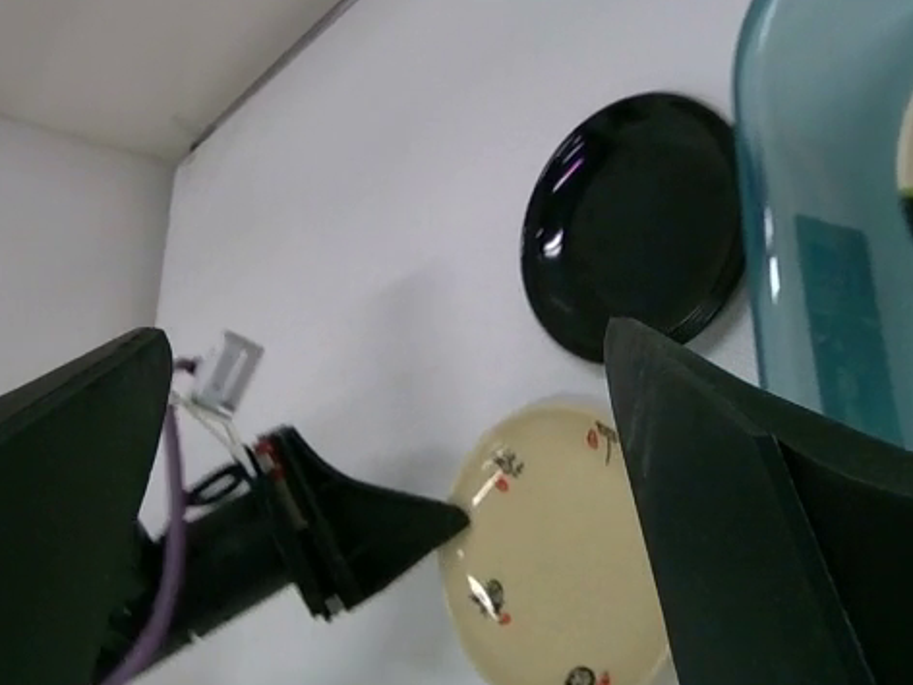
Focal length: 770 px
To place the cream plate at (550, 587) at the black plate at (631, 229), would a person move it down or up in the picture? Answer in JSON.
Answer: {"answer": "up"}
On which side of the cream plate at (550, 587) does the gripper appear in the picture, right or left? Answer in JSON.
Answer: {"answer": "left"}
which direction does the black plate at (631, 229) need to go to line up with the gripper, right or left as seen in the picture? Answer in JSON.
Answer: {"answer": "left"}
